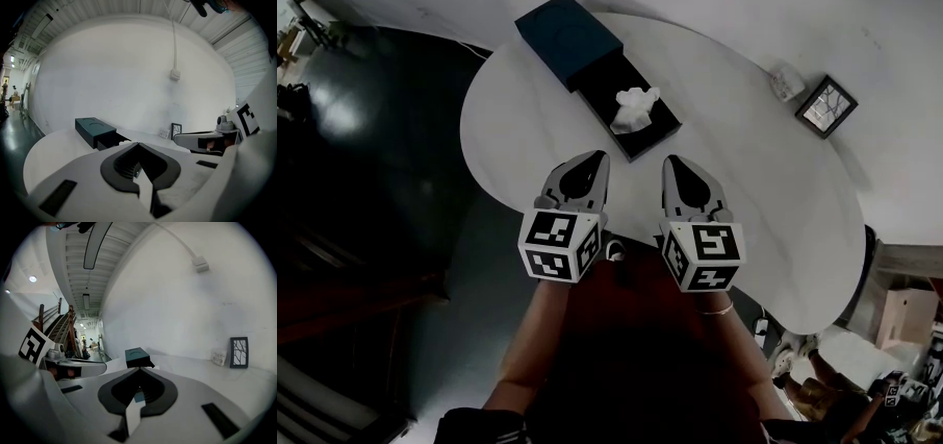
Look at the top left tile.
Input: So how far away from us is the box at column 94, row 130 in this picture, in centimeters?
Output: 27.7 cm
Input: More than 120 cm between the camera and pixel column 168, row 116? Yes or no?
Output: no
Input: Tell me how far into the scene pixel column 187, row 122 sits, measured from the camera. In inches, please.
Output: 23.0 in
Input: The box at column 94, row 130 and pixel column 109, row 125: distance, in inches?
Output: 4.1 in
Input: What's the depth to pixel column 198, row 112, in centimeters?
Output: 58.4 cm
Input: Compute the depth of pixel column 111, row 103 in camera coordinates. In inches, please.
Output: 20.9 in
